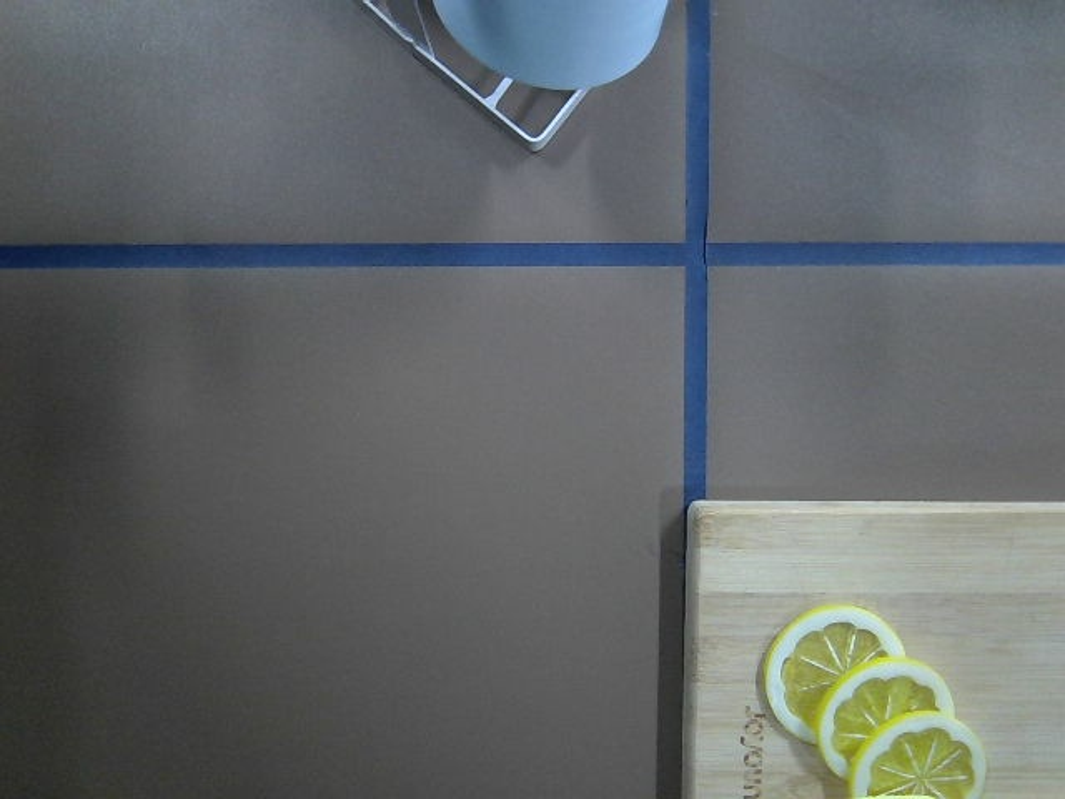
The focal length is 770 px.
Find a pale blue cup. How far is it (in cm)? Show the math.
Pixel: (541, 42)
Endpoints: (460, 44), (653, 44)
Apparent size = 653 − 460 = 193 px
Real size ≈ 5.9 cm
Depth = focal length × real size ÷ apparent size = 770 × 5.9 ÷ 193 = 23.5 cm
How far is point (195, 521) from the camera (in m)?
0.336
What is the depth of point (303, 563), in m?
0.337
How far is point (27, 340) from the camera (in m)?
0.333
